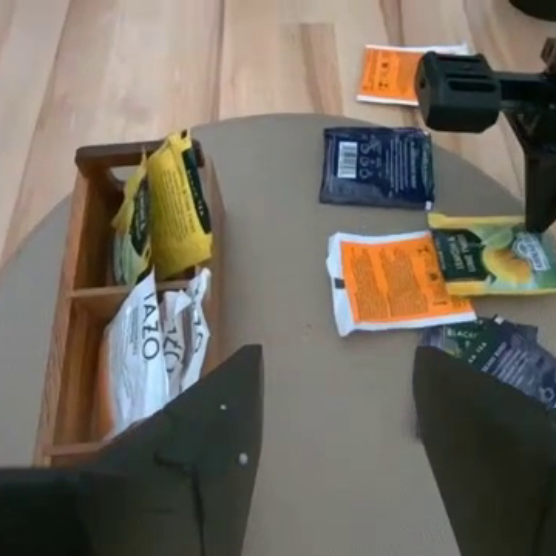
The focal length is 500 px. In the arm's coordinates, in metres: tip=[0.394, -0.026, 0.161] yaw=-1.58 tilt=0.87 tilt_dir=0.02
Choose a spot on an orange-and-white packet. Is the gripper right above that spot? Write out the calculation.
Orange-and-white packet: pixel (382, 278)
Spot straight below the gripper: (326, 477)
Gap right in the image ≈ 0.037 m
Gap up in the image ≈ 0.111 m
Image right, in the arm's axes = (cos(yaw), sin(yaw)) = (cos(-1.58), sin(-1.58)) = (-0.009, -1.000)
Image up, in the arm's axes = (-sin(yaw), cos(yaw)) = (1.000, -0.009)
Move = gap right × image right + gap up × image up = 0.037 × (-0.009, -1.000) + 0.111 × (1.000, -0.009) = (0.111, -0.038) m
Target = tip + move = (0.394, -0.026) + (0.111, -0.038) = (0.505, -0.064) m
Distance to move = √(0.111² + (-0.038)²) = 0.117 m
Lined up (within 0.02 m)? 0.117 ≥ 0.02, so no
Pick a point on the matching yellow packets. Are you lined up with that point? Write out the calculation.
Matching yellow packets: pixel (170, 201)
Spot straight below the gripper: (326, 477)
Gap right in the image ≈ -0.079 m
Gap up in the image ≈ 0.126 m
Image right, in the arm's axes = (cos(yaw), sin(yaw)) = (cos(-1.58), sin(-1.58)) = (-0.009, -1.000)
Image up, in the arm's axes = (-sin(yaw), cos(yaw)) = (1.000, -0.009)
Move = gap right × image right + gap up × image up = -0.079 × (-0.009, -1.000) + 0.126 × (1.000, -0.009) = (0.127, 0.078) m
Target = tip + move = (0.394, -0.026) + (0.127, 0.078) = (0.521, 0.052) m
Distance to move = √(0.127² + 0.078²) = 0.149 m
Lined up (within 0.02 m)? 0.149 ≥ 0.02, so no
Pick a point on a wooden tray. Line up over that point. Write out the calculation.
Wooden tray: pixel (85, 295)
Spot straight below the gripper: (326, 477)
Gap right in the image ≈ -0.120 m
Gap up in the image ≈ 0.078 m
Image right, in the arm's axes = (cos(yaw), sin(yaw)) = (cos(-1.58), sin(-1.58)) = (-0.009, -1.000)
Image up, in the arm's axes = (-sin(yaw), cos(yaw)) = (1.000, -0.009)
Move = gap right × image right + gap up × image up = -0.120 × (-0.009, -1.000) + 0.078 × (1.000, -0.009) = (0.079, 0.119) m
Target = tip + move = (0.394, -0.026) + (0.079, 0.119) = (0.473, 0.093) m
Distance to move = √(0.079² + 0.119²) = 0.143 m
Lined up to begin with (within 0.02 m)? 0.143 ≥ 0.02, so no
